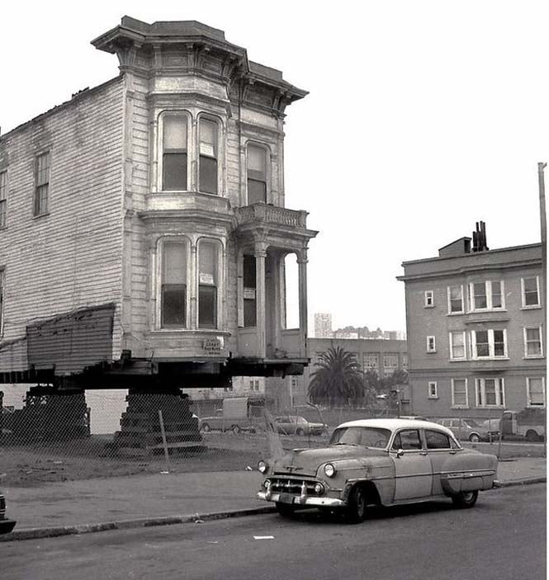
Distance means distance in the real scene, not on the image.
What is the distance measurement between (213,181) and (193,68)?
10.6ft

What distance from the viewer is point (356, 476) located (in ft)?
38.0

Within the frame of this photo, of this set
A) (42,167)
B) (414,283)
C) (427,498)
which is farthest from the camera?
(414,283)

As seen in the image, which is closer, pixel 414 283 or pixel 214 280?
pixel 214 280

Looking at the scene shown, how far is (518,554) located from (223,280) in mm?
13762

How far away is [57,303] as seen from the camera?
23.1 meters

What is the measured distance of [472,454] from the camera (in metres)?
13.8

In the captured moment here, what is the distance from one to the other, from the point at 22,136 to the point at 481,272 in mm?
34053

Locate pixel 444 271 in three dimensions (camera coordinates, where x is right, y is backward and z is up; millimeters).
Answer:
(12176, -53438, 1300)

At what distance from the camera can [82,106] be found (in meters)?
22.7

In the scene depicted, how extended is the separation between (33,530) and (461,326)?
147 ft

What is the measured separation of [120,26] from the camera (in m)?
20.3

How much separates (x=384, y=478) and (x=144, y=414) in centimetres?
1095

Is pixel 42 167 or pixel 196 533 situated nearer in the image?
pixel 196 533

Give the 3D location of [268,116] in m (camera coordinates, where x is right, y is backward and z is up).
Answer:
(-0.19, -24.39, 5.67)

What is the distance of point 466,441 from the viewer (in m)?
37.8

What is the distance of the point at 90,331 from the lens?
69.3 feet

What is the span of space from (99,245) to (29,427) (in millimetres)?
7680

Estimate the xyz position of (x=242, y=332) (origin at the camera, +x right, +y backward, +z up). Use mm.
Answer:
(-981, -22734, -1282)

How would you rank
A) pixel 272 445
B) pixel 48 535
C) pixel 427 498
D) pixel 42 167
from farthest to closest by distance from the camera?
pixel 42 167 → pixel 272 445 → pixel 427 498 → pixel 48 535

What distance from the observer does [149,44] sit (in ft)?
69.8

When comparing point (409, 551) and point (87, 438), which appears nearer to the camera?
point (409, 551)

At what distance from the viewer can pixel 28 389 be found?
31.8 metres
